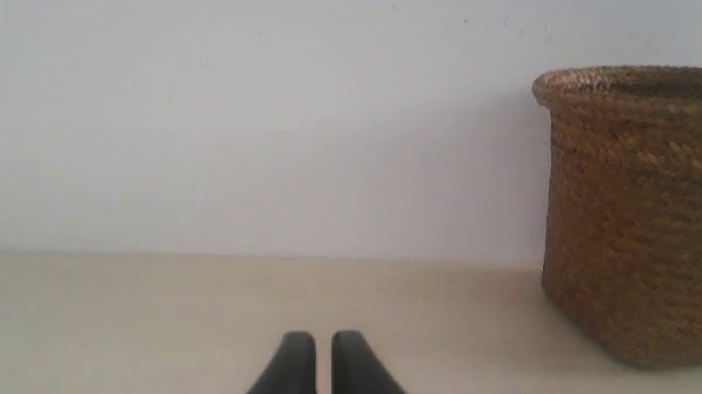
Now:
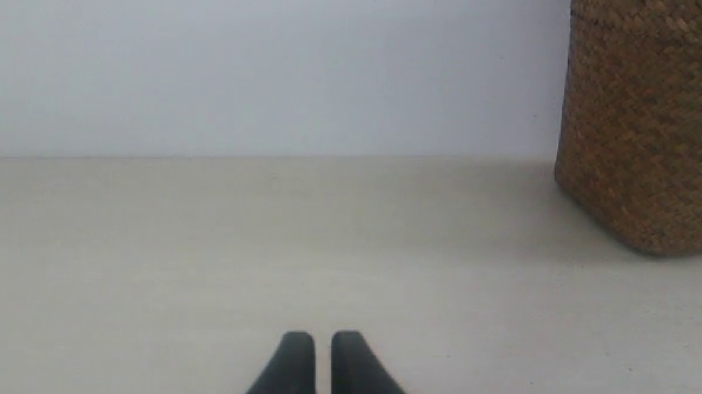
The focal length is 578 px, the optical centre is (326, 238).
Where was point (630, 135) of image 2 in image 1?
[611, 253]
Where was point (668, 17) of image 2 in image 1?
[639, 151]
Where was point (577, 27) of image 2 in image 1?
[557, 154]
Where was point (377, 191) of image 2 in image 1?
[372, 296]
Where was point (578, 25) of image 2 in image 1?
[558, 152]
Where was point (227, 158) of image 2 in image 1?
[227, 260]
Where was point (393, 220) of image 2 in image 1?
[389, 326]
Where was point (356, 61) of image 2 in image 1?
[353, 174]
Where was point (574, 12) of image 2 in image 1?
[553, 140]
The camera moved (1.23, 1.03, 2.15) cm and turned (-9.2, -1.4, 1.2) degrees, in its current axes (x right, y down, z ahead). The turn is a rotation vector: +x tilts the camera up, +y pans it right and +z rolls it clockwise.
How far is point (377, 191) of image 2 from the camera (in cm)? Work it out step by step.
Match in image 1: (372, 296)
Lens distortion: small
With the camera's turn undone = (372, 296) rotated by (9.2, 1.4, -1.2) degrees = (386, 202)
Disparity in y = 202 - 191 = 11 px
Pixels from centre = 202 - 238 = -36 px
Depth = (focal length * move down - pixels from centre * move ahead) / disparity = (578 * 1.03 - (-36) * 2.15) / 11 = (595.34 - (-77.4)) / 11 = 672.74 / 11 = 61.2 cm
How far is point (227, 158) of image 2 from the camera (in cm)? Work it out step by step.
Match in image 1: (227, 260)
Lens distortion: small
With the camera's turn undone = (227, 260) rotated by (9.2, 1.4, -1.2) degrees = (240, 169)
Disparity in x = 240 - 227 = 13 px
Pixels from centre = 240 - 326 = -86 px
Depth = (focal length * move right - pixels from centre * move ahead) / disparity = (578 * 1.23 - (-86) * 2.15) / 13 = (710.94 - (-184.9)) / 13 = 895.84 / 13 = 68.9 cm
